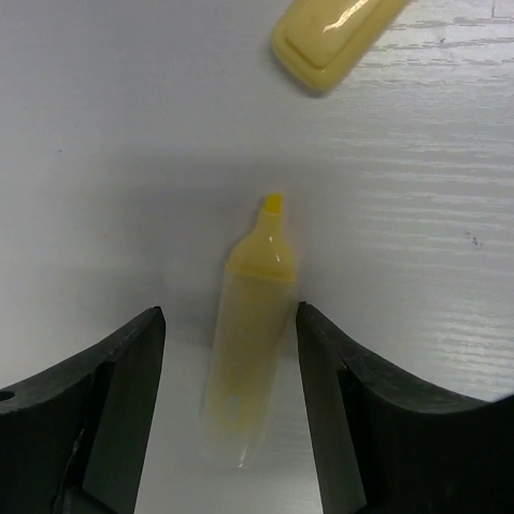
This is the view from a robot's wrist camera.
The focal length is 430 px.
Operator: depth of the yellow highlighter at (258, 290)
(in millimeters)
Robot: 147
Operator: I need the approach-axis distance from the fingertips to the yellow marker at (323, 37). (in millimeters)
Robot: 43
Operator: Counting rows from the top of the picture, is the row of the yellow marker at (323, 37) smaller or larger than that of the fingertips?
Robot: smaller
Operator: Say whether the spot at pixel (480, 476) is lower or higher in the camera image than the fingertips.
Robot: lower
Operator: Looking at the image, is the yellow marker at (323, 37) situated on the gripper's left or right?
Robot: right
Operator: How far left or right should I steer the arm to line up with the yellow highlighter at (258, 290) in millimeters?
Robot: 10 right
